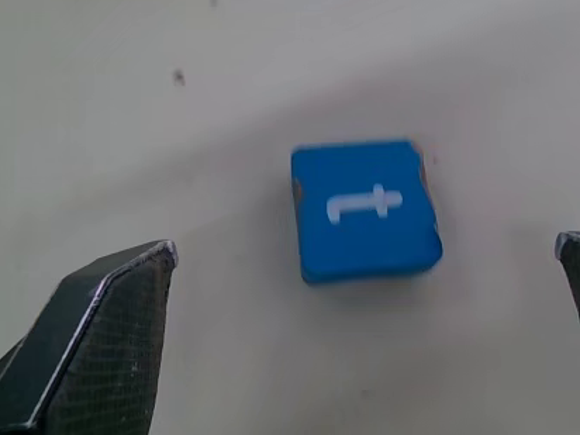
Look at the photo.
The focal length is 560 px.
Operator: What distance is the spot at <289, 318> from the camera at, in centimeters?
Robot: 12.0
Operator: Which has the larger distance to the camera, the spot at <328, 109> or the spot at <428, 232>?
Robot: spot at <328, 109>
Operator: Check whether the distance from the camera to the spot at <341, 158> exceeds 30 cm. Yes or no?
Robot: No.
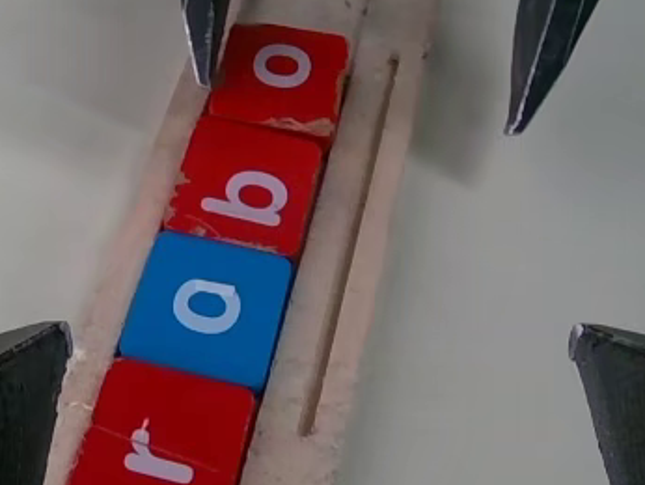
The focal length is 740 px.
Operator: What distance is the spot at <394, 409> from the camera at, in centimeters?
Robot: 15.5
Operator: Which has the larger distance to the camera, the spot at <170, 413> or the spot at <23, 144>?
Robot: spot at <23, 144>
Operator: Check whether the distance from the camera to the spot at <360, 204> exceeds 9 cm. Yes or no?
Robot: Yes.
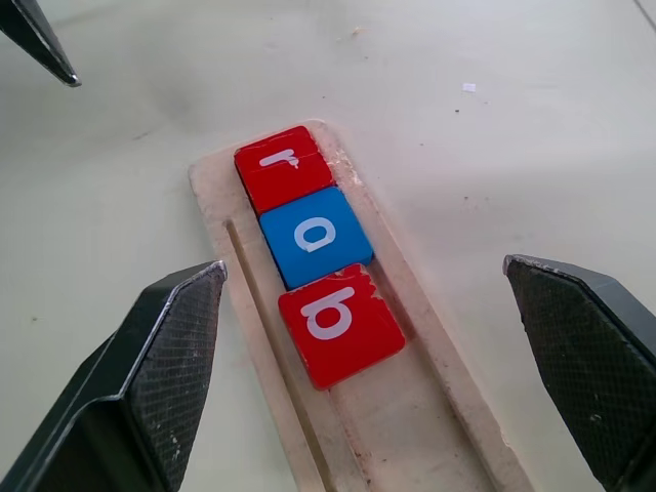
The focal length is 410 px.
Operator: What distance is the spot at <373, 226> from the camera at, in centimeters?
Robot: 14.8
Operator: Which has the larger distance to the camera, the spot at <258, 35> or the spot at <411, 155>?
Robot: spot at <258, 35>
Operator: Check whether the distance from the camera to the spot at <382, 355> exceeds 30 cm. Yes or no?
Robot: No.
